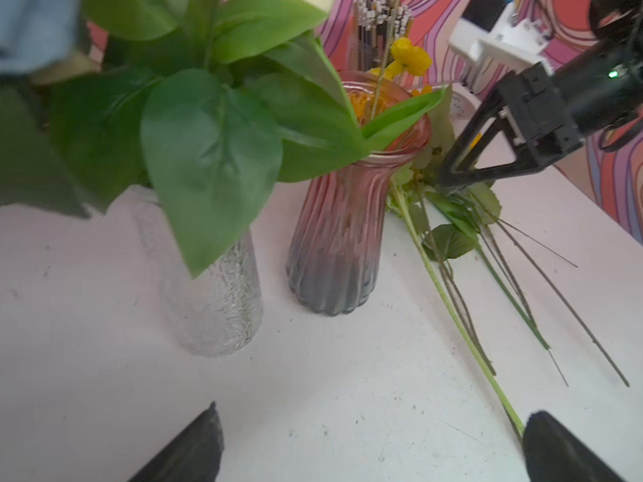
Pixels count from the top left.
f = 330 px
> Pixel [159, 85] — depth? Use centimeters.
Looks like 11.5 centimeters.
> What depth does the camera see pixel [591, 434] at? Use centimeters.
I'd estimate 31.8 centimeters.
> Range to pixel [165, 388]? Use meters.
0.323 meters from the camera.
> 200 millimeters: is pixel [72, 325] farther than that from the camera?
Yes
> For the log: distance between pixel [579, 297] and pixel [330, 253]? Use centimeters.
Roughly 37.7 centimeters.
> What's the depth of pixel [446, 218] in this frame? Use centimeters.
The camera is 48.0 centimeters from pixel [446, 218].
